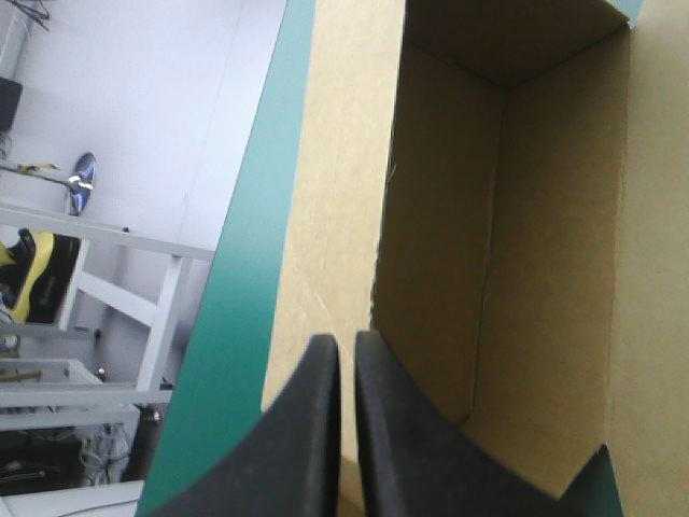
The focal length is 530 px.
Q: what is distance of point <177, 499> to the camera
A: The range from the camera to point <177, 499> is 62mm.
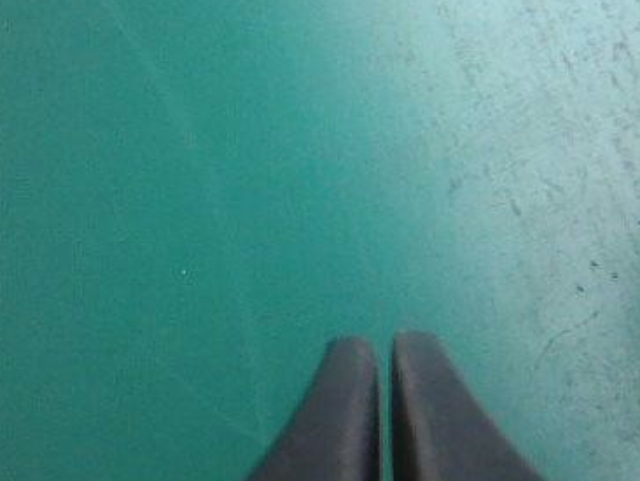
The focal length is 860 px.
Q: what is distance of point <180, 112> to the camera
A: The range from the camera to point <180, 112> is 483mm.
